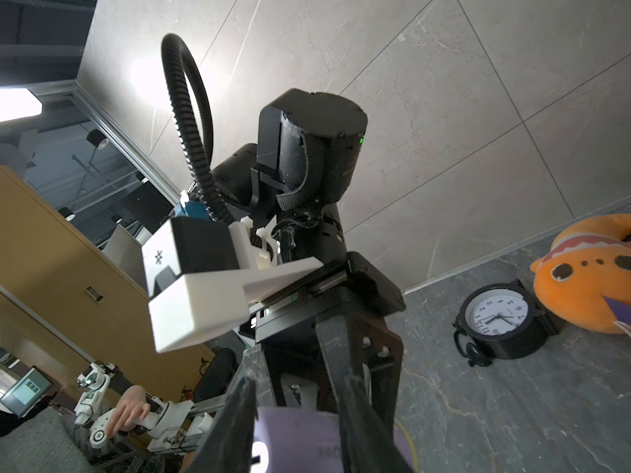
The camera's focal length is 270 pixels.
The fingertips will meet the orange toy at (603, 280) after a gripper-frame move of 33.3 centimeters right, 8.2 centimeters down and 18.2 centimeters forward.
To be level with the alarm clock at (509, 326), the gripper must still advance 22.7 centimeters.
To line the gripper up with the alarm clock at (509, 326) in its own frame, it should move 29.9 centimeters right and 18.9 centimeters down.
